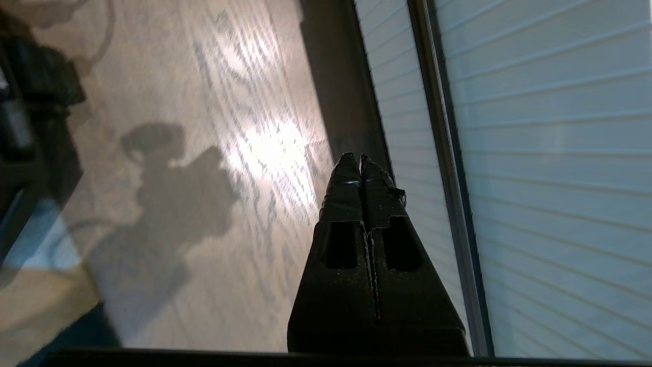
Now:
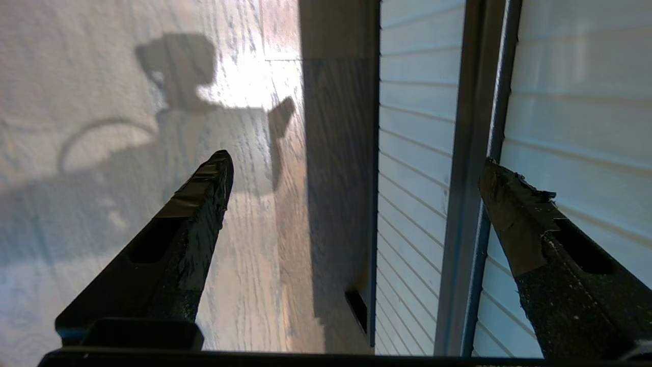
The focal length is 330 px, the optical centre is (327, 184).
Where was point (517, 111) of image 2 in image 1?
[467, 159]
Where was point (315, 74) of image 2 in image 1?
[338, 148]
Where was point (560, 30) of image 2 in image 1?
[473, 125]
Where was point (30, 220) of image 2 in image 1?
[165, 292]
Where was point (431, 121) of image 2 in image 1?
[427, 168]
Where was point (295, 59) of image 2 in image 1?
[324, 141]
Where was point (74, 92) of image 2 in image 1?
[186, 196]
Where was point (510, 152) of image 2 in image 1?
[471, 181]
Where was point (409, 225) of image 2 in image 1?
[430, 234]
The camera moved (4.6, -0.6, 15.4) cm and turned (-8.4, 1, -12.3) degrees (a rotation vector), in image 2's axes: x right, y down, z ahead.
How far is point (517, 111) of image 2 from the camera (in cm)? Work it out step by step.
In image 1: (467, 159)
Lens distortion: small
Without the rotation = (467, 159) rotated by (8.4, -1, 12.3) degrees = (470, 141)
Disparity in x = 470 - 517 = -47 px
Pixels from centre = 470 - 327 = 143 px
Depth = (focal length × move right - pixels from centre × move ahead) / disparity = (330 × 4.6 - 143 × 15.4) / (-47) = (1518 - 2202.2) / (-47) = -684.2 / (-47) = 14.6 cm
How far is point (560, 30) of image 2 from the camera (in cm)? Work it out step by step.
In image 1: (473, 125)
Lens distortion: small
Without the rotation = (473, 125) rotated by (8.4, -1, 12.3) degrees = (485, 108)
Disparity in y = 108 - 30 = 78 px
Pixels from centre = 108 - 184 = -76 px
Depth = (focal length × move down - pixels from centre × move ahead) / disparity = (330 × (-0.6) - (-76) × 15.4) / 78 = (-198 - (-1170.4)) / 78 = 972.4 / 78 = 12.5 cm
